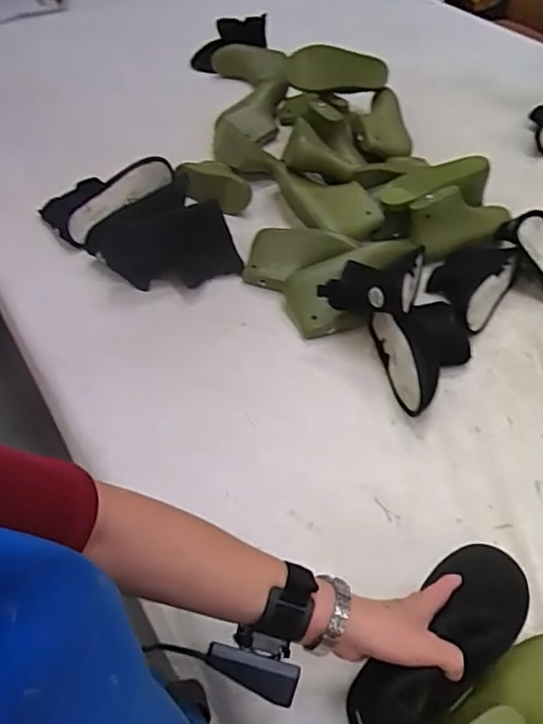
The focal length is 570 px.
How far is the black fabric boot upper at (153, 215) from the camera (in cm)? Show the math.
Edge pixels: (40, 210), (242, 269)
Actual span ≈ 32.9 cm
Apparent span = √((242 - 40)² + (269 - 210)²) = 210 px
Distance = focal length · actual span / apparent span = 570 · 32.9 / 210 = 89.3 cm
